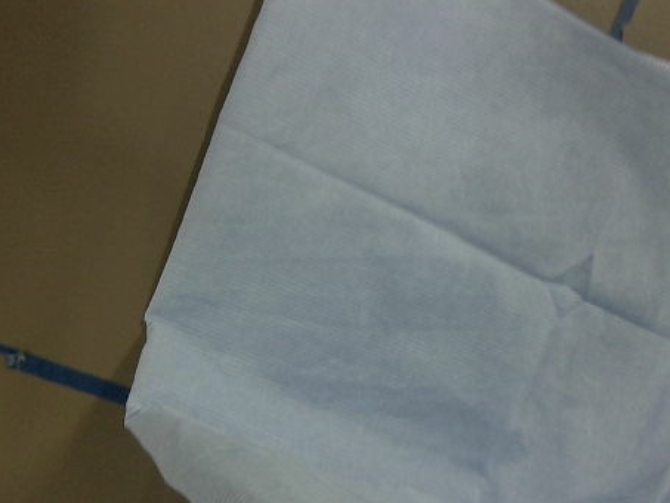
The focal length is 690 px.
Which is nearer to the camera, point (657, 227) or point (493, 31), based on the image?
point (493, 31)

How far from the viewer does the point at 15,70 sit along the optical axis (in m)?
0.335

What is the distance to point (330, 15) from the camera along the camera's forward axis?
14.42 inches

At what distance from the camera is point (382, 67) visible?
1.217 ft

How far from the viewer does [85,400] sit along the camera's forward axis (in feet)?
1.142

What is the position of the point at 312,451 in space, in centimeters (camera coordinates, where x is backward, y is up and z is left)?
(-36.1, -10.7, 1.2)

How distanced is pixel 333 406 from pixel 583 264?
0.168m

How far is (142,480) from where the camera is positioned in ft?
1.159

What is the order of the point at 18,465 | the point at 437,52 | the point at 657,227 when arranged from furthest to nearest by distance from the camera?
the point at 657,227, the point at 437,52, the point at 18,465

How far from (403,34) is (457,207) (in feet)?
0.318

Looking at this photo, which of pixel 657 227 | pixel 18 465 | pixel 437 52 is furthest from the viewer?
pixel 657 227

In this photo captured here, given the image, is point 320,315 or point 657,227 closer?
point 320,315

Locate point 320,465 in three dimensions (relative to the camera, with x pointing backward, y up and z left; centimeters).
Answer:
(-36.0, -11.3, 0.8)

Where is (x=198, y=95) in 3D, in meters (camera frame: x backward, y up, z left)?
(-0.357, 0.080, 0.070)

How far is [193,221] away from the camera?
1.145 feet

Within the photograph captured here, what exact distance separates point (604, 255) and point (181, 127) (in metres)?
0.251

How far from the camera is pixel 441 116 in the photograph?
0.377m

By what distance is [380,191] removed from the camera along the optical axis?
370 mm

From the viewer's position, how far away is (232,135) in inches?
13.93

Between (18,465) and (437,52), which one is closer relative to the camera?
(18,465)

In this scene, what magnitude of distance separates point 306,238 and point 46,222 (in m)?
0.131

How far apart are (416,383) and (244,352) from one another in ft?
0.319

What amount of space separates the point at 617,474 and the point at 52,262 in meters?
0.347
